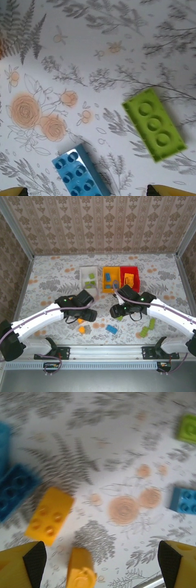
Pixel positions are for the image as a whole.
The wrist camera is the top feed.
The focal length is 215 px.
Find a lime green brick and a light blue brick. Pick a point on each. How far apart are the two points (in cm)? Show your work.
Lime green brick: at (154, 124), depth: about 19.8 cm
Light blue brick: at (81, 178), depth: about 21.6 cm
Difference in the image plane: about 8.7 cm
Depth difference = 21.6 - 19.8 = 1.8 cm
Straight-line distance = sqrt(difference in the image plane^2 + depth difference^2) = sqrt(8.7^2 + 1.8^2) = 8.9 cm
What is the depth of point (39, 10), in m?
0.235
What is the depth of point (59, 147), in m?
0.241
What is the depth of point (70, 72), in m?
0.229
